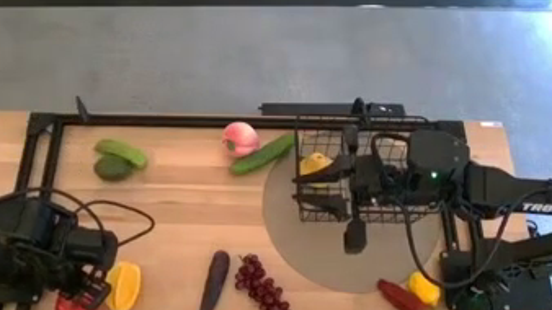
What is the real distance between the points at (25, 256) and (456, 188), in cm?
69.7
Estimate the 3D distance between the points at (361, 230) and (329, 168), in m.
0.104
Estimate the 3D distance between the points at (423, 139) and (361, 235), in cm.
15.0
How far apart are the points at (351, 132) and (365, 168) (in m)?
0.088
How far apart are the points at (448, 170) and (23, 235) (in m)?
0.574
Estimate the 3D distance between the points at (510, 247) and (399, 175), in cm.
31.3
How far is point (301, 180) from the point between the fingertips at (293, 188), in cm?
1.7
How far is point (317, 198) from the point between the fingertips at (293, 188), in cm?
4.2
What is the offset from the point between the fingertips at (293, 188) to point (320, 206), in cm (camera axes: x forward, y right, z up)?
-0.3, 4.1, -2.7
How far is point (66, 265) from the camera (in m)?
0.843
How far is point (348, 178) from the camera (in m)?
0.761
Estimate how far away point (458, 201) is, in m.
0.694
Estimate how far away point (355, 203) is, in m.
0.747
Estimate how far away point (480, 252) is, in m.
0.924
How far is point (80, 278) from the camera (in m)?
0.898
